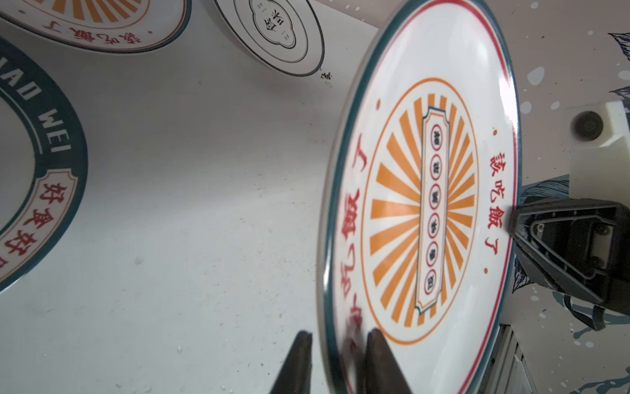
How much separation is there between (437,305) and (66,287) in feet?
0.75

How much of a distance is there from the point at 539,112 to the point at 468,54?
0.59 metres

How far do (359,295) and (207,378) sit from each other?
0.20m

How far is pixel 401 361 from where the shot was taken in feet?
0.41

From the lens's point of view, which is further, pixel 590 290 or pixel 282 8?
pixel 282 8

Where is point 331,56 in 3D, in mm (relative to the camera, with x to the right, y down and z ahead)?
(29, -224, 474)

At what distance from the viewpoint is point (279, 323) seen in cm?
29.4

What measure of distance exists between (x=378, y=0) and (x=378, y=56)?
23.79 inches

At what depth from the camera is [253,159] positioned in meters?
0.32

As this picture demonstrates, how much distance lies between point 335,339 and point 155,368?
0.20 m

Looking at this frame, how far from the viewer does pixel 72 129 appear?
0.688ft

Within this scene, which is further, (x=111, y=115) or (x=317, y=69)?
(x=317, y=69)

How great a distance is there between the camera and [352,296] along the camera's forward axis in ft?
0.31

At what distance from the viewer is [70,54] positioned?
0.23m

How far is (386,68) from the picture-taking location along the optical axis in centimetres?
9.3

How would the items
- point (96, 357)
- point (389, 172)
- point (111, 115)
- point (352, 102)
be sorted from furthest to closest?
point (111, 115), point (96, 357), point (389, 172), point (352, 102)

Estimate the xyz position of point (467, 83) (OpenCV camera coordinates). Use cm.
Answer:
(8.1, -5.6, 14.2)

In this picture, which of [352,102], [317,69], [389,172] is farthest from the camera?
[317,69]

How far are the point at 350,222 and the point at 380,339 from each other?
0.112 ft

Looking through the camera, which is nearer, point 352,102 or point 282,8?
point 352,102

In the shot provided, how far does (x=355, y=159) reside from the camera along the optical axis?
86mm

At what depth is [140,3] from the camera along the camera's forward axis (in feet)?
0.90

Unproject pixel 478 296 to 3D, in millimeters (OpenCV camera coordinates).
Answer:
(104, 59, 178)
